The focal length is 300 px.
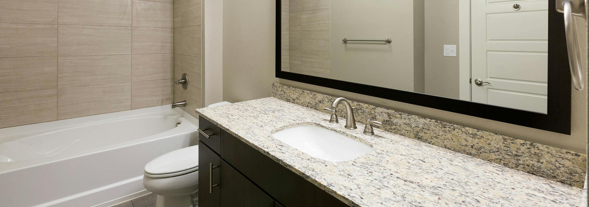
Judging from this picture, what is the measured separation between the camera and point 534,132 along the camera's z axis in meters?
0.88

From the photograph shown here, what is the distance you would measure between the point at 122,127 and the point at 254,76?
151 centimetres

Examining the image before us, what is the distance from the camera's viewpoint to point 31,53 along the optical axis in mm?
2374

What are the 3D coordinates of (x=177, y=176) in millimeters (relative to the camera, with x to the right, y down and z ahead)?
(-690, 431, 1774)

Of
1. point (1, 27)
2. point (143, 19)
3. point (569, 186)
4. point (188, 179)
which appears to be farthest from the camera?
point (143, 19)

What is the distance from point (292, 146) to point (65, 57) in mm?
2349

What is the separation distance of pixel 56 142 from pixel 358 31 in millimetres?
2570

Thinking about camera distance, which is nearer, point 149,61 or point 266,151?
point 266,151

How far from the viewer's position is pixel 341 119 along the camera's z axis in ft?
4.68

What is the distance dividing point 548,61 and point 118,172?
2470 millimetres

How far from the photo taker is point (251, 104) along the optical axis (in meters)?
1.72

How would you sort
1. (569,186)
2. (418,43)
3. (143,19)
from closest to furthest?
1. (569,186)
2. (418,43)
3. (143,19)

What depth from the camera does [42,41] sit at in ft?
7.89

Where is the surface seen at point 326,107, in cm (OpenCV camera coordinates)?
(16, 2, 154)

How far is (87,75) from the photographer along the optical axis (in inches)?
104

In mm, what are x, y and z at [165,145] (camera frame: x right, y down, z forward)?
(-1013, 334, 2373)

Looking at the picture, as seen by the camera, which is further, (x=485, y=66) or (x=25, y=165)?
(x=25, y=165)

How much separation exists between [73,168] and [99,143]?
2.41 ft

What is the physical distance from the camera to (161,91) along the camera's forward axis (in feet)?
10.1

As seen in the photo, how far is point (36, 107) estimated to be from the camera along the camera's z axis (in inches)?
96.5

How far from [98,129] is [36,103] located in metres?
0.47

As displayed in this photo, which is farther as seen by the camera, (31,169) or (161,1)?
(161,1)

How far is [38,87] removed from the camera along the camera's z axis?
244 cm
